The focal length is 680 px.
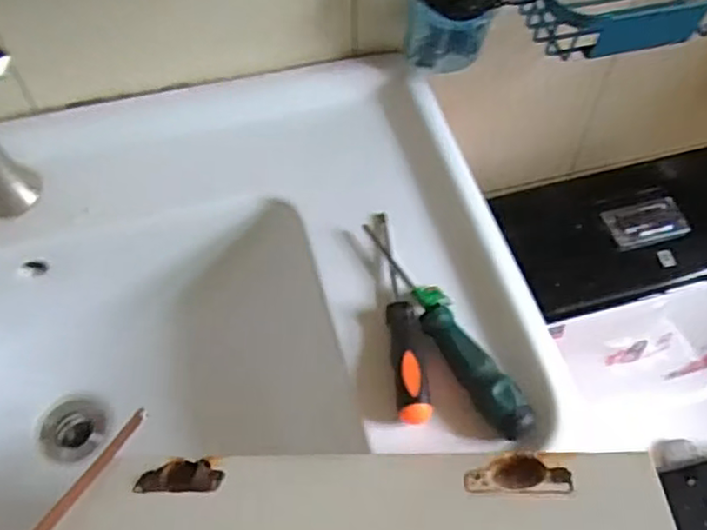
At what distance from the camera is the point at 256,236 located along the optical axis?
610 mm

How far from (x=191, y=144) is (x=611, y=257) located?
424mm

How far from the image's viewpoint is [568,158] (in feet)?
2.885

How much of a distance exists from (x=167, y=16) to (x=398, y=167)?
239mm

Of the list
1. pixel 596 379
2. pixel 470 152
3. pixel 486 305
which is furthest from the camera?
pixel 596 379

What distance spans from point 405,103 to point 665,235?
30.8 centimetres

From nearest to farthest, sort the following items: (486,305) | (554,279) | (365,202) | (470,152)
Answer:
(486,305) < (365,202) < (554,279) < (470,152)

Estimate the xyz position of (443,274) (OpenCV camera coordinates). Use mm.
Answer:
(72, 7, 546)

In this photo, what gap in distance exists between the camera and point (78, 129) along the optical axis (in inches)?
22.94

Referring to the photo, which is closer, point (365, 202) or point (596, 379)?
point (365, 202)

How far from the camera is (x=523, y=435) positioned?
0.466 metres

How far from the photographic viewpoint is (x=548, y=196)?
72.5 centimetres

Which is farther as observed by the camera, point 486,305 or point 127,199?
point 127,199

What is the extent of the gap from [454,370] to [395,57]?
1.040ft

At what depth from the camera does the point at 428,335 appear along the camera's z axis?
50.9 cm

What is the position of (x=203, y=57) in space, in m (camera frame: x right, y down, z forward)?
(-0.137, -0.188, 0.621)

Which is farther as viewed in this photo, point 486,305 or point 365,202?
point 365,202

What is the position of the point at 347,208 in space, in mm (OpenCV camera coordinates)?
(-5, -48, 584)

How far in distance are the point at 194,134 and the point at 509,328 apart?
321mm

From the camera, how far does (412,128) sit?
612 mm

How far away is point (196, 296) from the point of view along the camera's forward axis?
62.9 centimetres

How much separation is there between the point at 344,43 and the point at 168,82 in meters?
0.167

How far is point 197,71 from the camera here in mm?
631
